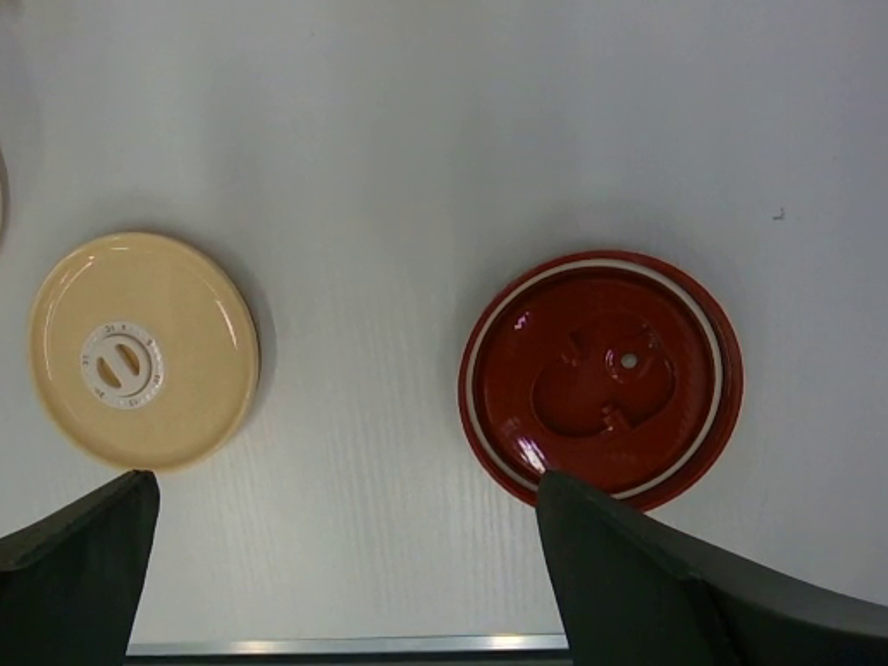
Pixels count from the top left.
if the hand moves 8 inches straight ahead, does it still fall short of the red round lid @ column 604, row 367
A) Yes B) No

B

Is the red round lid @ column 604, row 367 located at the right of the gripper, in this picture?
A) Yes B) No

A

